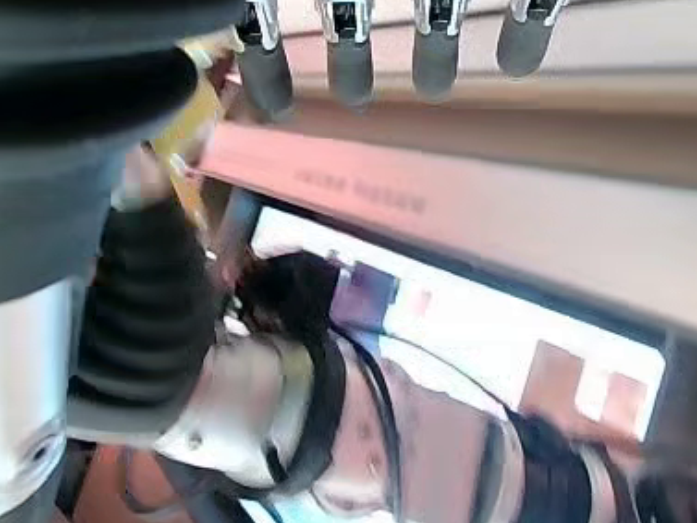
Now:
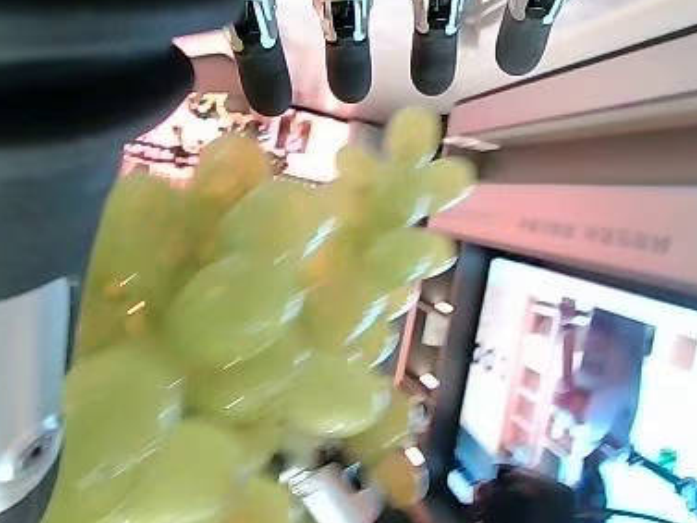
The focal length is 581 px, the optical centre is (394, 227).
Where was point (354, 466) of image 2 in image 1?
hidden
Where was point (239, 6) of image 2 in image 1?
on the gripper
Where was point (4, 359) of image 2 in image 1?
on the gripper
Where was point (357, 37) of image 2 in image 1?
on the gripper
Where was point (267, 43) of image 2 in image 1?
on the gripper
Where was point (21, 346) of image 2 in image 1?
on the gripper
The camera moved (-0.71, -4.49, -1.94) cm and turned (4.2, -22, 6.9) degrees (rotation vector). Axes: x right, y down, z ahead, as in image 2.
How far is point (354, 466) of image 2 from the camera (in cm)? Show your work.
Match in image 1: hidden, so can't triangulate
Depth ≈ 21.9 cm
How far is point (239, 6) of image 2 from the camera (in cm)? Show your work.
Match in image 1: it moves with the camera, so can't triangulate
Depth ≈ 6.9 cm
